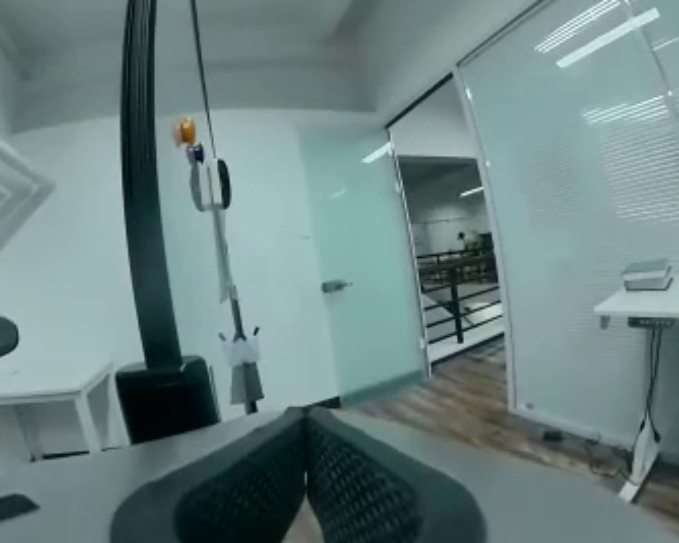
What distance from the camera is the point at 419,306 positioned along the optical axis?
272.0 centimetres

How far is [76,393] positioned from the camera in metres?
1.186

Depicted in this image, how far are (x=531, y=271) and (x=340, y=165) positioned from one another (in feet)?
5.309

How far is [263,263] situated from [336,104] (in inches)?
62.73

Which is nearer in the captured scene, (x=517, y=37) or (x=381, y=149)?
(x=517, y=37)

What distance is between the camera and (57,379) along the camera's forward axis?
1295 millimetres

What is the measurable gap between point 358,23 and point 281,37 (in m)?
0.819

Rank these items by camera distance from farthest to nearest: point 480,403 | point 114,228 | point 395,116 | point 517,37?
point 395,116 > point 480,403 > point 114,228 > point 517,37

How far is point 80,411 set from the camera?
1.199 m

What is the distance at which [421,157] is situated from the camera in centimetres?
294.5

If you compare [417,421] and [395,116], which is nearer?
[417,421]

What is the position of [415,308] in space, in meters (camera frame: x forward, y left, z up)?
(2.718, -0.678, -0.326)

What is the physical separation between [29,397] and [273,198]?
201.3cm

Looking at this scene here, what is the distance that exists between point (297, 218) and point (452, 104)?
2210 mm

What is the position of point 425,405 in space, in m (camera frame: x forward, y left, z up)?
(2.248, -0.671, -1.023)

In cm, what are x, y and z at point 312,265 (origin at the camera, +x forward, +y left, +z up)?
(233.8, 20.8, 4.5)

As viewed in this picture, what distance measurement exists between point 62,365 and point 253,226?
66.91 inches

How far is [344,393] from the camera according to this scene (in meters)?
2.427

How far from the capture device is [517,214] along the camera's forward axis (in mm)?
1716

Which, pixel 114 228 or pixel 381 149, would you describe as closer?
pixel 114 228

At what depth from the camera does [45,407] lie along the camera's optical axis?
151.9cm

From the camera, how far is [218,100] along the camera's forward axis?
7.072ft

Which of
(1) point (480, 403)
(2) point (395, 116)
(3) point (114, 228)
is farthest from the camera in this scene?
(2) point (395, 116)
